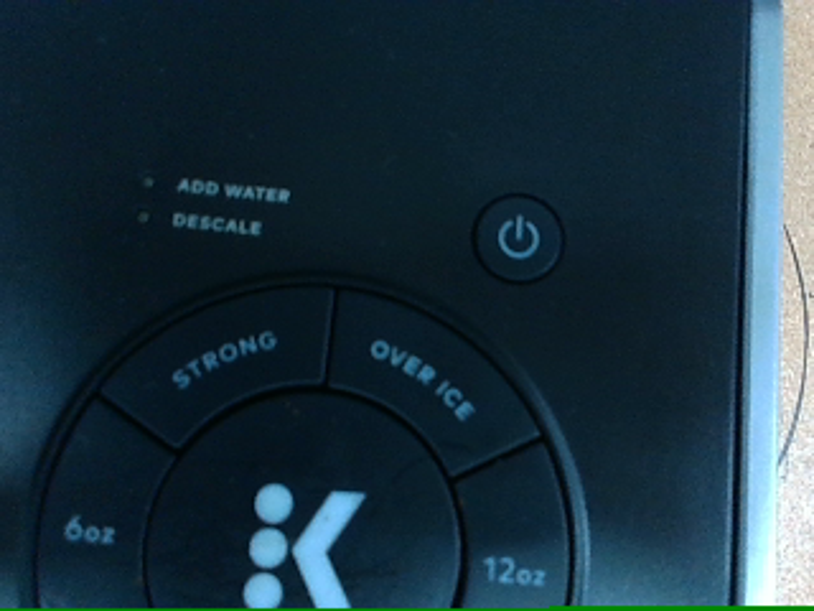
Before I do anything, I need to know how wide the power button @ (517, 232) is. No need to be exact. Reply in plain English.
A gripper closing on the power button @ (517, 232) needs an opening of about 11 mm.
